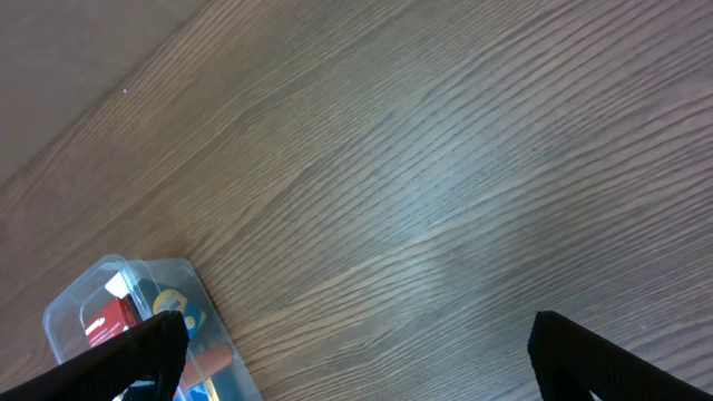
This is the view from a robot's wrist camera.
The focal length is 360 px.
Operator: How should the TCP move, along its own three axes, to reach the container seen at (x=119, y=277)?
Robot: 24.2 cm left, then 15.6 cm down, then 22.9 cm forward.
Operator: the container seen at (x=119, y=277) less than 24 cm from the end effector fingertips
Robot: No.
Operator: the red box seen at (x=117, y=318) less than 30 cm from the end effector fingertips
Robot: No.
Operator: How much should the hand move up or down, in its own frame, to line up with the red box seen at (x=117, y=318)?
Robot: 20.7 cm down.
